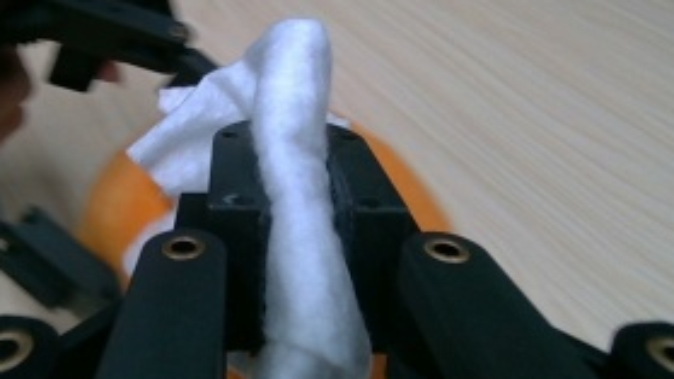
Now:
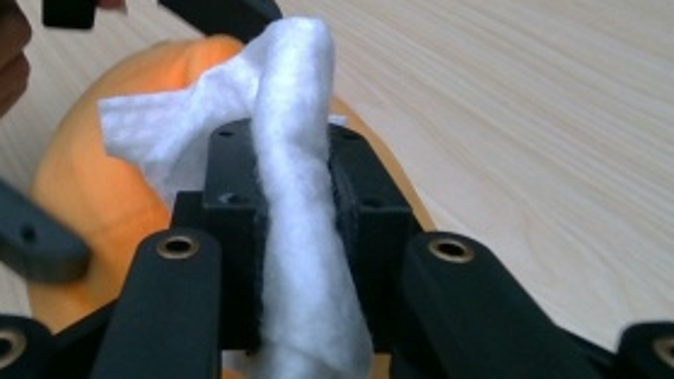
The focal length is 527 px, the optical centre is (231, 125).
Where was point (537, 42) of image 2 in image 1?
[475, 60]
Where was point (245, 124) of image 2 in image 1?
[245, 126]
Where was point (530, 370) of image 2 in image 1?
on the gripper
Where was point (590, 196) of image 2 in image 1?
[505, 206]
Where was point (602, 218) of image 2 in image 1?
[513, 227]
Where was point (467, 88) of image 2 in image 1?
[410, 96]
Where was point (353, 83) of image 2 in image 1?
hidden
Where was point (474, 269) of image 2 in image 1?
on the gripper
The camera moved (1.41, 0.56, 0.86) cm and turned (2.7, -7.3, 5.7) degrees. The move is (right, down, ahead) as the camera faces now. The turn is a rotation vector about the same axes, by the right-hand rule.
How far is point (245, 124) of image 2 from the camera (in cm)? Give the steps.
Same point in image 1: (245, 126)
Lens distortion: small
Corrected for the turn = (245, 126) rotated by (-2.7, 7.3, -5.7) degrees = (314, 146)
Parallax in x = 314 - 245 = 69 px
Pixels from centre = 314 - 231 = 83 px
Depth = (focal length × move right - pixels from centre × move ahead) / parallax = (527 × 1.41 - 83 × 0.86) / 69 = (743.07 - 71.38) / 69 = 671.69 / 69 = 9.7 cm
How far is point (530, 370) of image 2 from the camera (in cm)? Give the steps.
Same point in image 1: it moves with the camera, so can't triangulate
Estimated depth ≈ 4.8 cm
